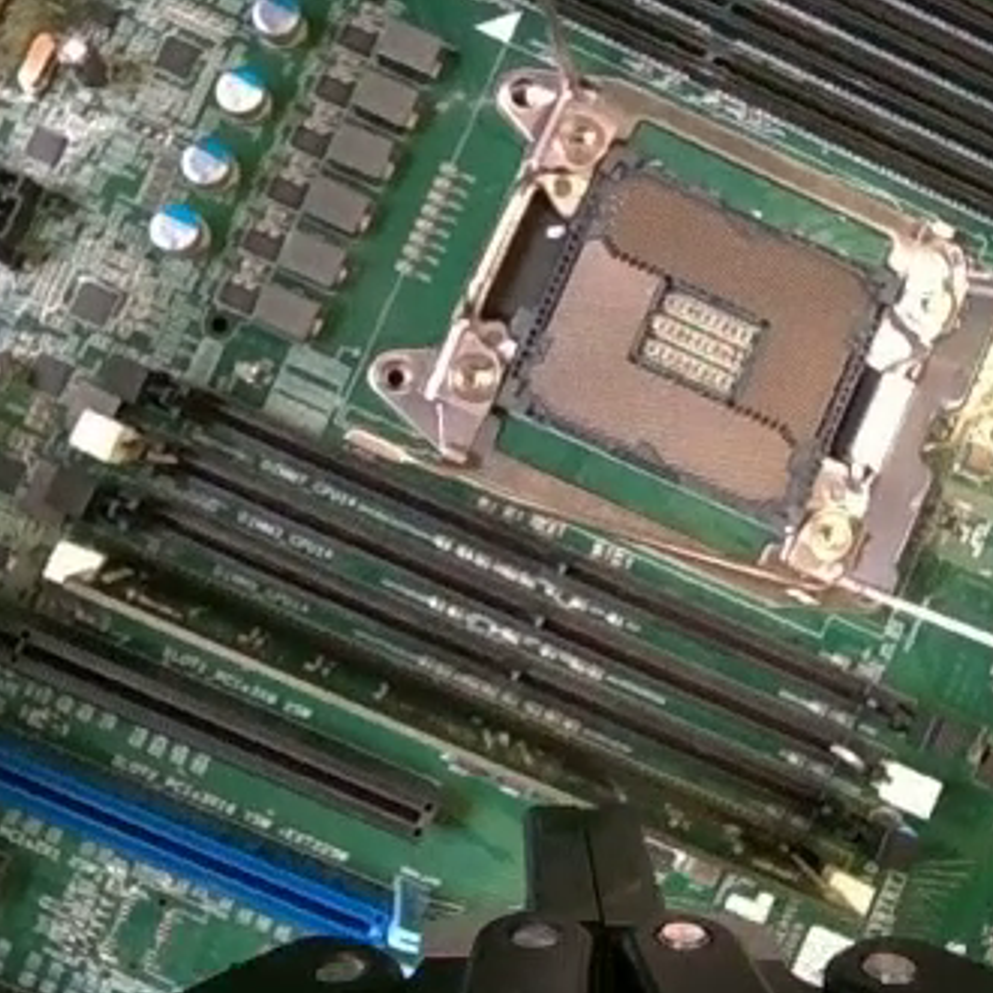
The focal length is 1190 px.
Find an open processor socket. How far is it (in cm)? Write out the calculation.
Position in the image: (693, 317)
Edges: (485, 248), (903, 434)
Span in pixels = √((903 - 485)² + (434 - 248)²) = 458 px
Physical span ≈ 8.3 cm
Depth = focal length × physical span / span in pixels = 1190 × 8.3 / 458 = 21.6 cm
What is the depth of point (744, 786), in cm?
21.1
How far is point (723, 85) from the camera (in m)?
0.217
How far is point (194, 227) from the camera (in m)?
0.203
